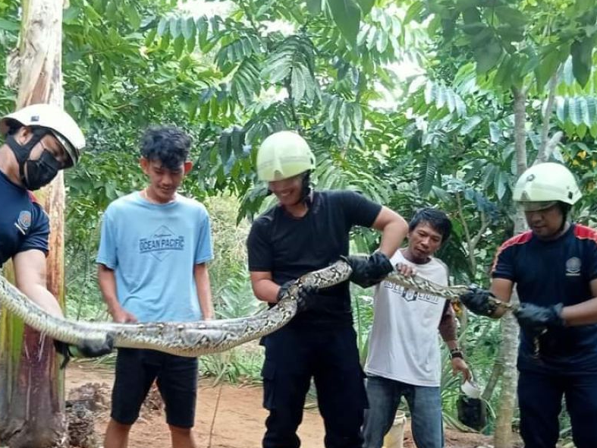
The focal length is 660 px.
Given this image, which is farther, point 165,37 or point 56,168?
point 165,37

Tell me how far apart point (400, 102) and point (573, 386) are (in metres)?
4.19

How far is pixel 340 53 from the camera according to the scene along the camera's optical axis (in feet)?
18.0

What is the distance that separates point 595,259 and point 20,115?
2936 mm

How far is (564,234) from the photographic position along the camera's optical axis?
12.1 feet

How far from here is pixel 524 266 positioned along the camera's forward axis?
378 centimetres

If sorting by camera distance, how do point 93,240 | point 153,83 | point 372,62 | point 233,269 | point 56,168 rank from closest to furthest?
point 56,168
point 372,62
point 153,83
point 93,240
point 233,269

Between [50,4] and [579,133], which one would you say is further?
[579,133]

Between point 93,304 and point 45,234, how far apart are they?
391 inches

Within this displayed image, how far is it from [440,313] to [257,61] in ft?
9.99

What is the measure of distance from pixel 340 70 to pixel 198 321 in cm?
334

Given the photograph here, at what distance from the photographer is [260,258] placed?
138 inches

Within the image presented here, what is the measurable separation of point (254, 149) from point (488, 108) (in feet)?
8.87

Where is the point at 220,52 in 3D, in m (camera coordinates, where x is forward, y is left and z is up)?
(5.69, 0.68, 1.49)

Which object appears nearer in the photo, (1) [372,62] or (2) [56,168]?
(2) [56,168]

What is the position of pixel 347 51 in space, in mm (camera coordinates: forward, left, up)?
(5206, -374, 1346)

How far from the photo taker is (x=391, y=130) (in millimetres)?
7174

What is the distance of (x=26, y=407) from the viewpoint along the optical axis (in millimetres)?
4232

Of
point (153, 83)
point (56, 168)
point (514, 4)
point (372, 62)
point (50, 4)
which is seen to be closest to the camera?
point (56, 168)

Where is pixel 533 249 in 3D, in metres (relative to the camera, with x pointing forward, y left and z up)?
(3.77, -1.31, -0.14)

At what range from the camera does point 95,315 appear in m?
12.1

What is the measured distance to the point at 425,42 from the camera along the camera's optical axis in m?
6.72

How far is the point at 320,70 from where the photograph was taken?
6166mm
